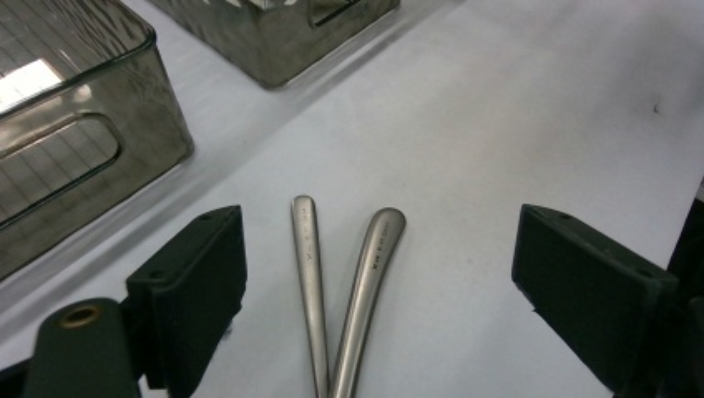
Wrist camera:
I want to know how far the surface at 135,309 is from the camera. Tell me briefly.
The distance from the camera to the surface at 135,309 is 6.4 cm.

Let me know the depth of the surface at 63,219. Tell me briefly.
From where the picture was taken, the surface at 63,219 is about 16.3 cm away.

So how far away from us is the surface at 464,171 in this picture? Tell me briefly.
The depth of the surface at 464,171 is 22.4 cm.

